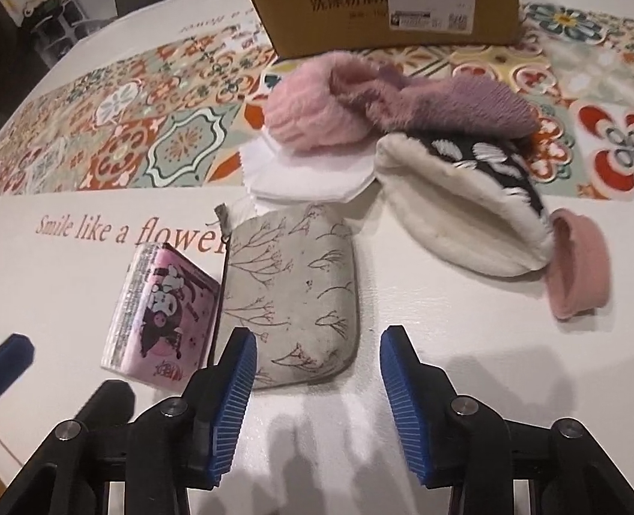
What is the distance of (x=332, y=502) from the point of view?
0.144 m

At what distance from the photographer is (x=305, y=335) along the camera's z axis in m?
0.162

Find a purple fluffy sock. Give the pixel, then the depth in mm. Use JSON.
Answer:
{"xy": [462, 105], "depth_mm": 174}

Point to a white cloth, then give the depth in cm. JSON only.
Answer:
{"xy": [306, 174], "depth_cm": 22.2}

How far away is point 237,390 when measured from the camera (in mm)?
95

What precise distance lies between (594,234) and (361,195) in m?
0.136

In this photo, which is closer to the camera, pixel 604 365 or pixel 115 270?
pixel 604 365

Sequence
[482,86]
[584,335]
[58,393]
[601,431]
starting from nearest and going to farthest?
1. [601,431]
2. [584,335]
3. [482,86]
4. [58,393]

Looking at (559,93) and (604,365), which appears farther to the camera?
(559,93)

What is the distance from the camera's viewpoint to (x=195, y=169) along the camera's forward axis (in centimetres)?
28.1

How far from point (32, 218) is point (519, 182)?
47.0 centimetres

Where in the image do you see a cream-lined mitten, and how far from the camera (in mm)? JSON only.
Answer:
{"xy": [462, 210], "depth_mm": 171}

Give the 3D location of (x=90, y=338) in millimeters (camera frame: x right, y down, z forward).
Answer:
(-164, 61, 229)

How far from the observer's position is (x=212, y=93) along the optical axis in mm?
337

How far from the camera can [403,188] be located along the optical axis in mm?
194

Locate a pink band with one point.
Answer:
(579,270)

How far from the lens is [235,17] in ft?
1.444

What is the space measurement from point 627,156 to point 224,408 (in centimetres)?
27.4

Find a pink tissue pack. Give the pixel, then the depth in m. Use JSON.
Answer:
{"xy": [163, 312], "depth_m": 0.169}

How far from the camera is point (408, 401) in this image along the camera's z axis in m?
0.081

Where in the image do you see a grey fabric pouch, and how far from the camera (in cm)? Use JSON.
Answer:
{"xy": [294, 288], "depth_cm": 17.9}

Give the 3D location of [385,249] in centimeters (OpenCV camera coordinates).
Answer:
(3.8, -0.4, 20.1)

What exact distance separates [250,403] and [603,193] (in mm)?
238
